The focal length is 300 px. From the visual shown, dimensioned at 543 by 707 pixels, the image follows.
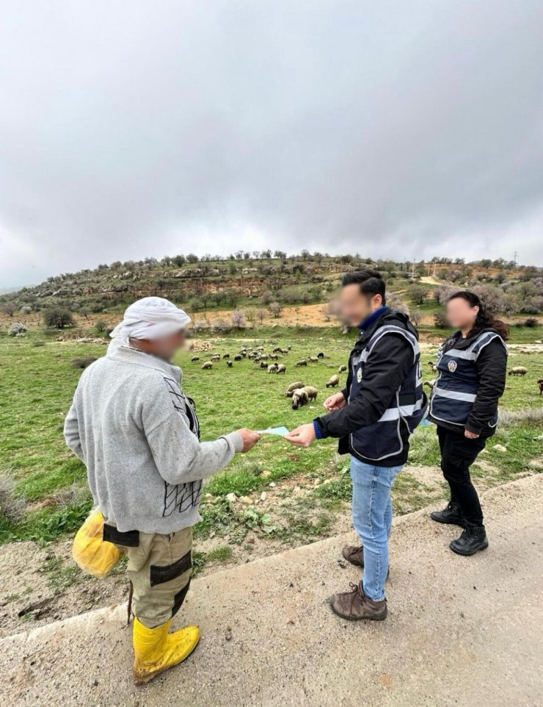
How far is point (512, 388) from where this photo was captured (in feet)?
45.5

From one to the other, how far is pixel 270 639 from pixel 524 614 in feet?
6.36

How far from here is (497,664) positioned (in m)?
1.96

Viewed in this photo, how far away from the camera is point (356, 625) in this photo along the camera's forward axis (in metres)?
2.23

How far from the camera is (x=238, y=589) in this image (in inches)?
98.7

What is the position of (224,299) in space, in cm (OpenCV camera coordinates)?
(-1102, -1256, 6994)

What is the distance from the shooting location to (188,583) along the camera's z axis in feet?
6.63

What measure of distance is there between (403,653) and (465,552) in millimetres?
1287

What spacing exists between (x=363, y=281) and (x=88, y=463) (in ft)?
7.11

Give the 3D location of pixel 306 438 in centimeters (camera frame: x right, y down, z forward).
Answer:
(24, 58, 206)

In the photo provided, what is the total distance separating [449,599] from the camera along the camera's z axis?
243cm

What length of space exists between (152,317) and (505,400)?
1376 centimetres

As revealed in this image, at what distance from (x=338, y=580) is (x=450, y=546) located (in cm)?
123

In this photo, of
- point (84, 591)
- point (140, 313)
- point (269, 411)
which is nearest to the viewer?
point (140, 313)

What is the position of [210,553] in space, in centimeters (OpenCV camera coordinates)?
(-61, 200, 301)

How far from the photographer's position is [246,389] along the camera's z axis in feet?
53.4

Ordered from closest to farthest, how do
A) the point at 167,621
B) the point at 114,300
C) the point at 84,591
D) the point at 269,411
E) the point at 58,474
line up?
the point at 167,621
the point at 84,591
the point at 58,474
the point at 269,411
the point at 114,300

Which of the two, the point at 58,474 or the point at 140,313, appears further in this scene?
the point at 58,474

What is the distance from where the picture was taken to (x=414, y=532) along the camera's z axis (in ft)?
10.5

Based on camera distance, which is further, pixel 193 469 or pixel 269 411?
pixel 269 411

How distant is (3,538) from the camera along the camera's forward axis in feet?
11.3

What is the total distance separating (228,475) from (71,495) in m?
2.35

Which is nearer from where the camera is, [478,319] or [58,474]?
[478,319]
